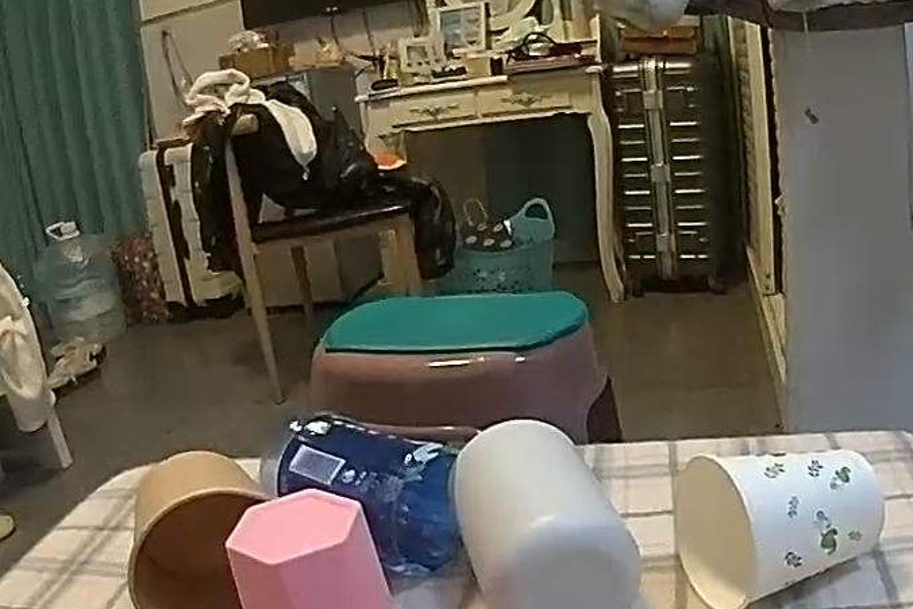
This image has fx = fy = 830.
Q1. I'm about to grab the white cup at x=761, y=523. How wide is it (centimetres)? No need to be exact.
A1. 6 centimetres

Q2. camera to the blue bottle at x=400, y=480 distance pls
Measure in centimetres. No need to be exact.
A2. 39 centimetres

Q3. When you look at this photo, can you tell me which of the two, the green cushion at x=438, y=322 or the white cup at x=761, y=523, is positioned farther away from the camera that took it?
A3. the green cushion

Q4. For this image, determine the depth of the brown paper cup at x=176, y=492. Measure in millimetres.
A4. 358 millimetres

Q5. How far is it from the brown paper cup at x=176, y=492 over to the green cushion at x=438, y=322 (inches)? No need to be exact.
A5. 24 inches

